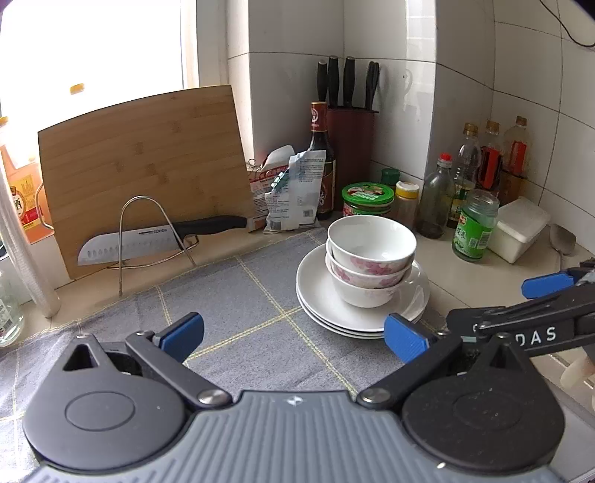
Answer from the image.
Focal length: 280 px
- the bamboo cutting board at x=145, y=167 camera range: 374 mm
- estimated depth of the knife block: 547 mm
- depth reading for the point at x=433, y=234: 520 mm
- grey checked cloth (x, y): x=237, y=297
